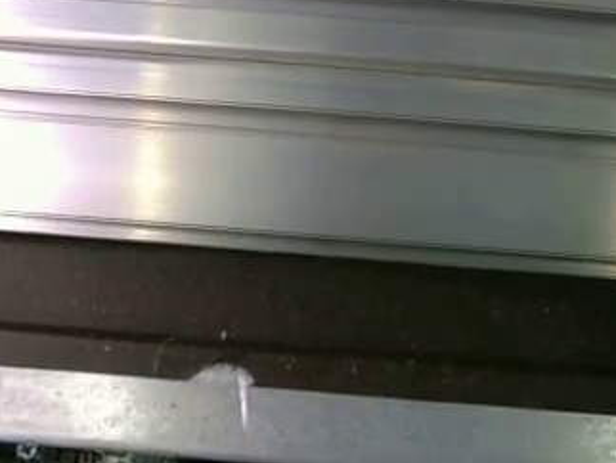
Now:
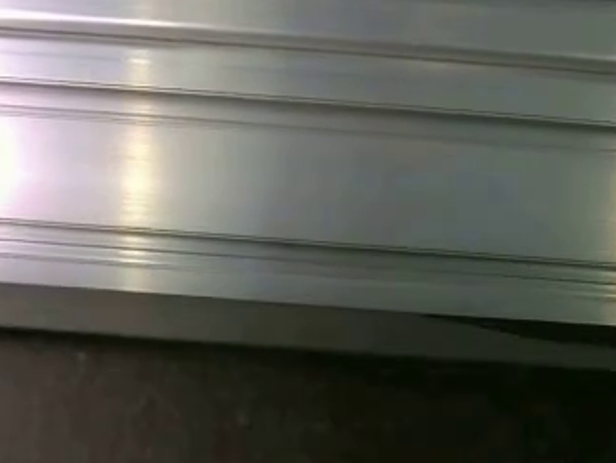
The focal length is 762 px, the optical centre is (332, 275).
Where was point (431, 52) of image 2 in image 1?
[447, 72]
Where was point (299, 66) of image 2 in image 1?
[318, 85]
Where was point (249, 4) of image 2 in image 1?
[270, 26]
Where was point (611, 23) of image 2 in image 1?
out of view
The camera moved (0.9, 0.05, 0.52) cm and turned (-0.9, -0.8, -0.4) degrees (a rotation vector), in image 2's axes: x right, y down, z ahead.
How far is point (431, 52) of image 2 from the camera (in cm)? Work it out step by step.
Same point in image 1: (447, 72)
Lens distortion: small
With the camera's turn undone = (447, 72) rotated by (0.9, 0.8, 0.4) degrees = (460, 60)
Shift in x = 460 - 431 = 29 px
Pixels from centre = 460 - 332 = 128 px
Depth = (focal length * move right - pixels from centre * move ahead) / shift = (762 * 0.9 - 128 * 0.52) / 29 = (685.8 - 66.56) / 29 = 619.24 / 29 = 21.4 cm
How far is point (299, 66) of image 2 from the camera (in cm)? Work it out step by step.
Same point in image 1: (318, 85)
Lens distortion: small
With the camera's turn undone = (318, 85) rotated by (0.9, 0.8, 0.4) degrees = (330, 72)
Shift in x = 330 - 299 = 31 px
Pixels from centre = 330 - 332 = -2 px
Depth = (focal length * move right - pixels from centre * move ahead) / shift = (762 * 0.9 - (-2) * 0.52) / 31 = (685.8 - (-1.04)) / 31 = 686.84 / 31 = 22.2 cm
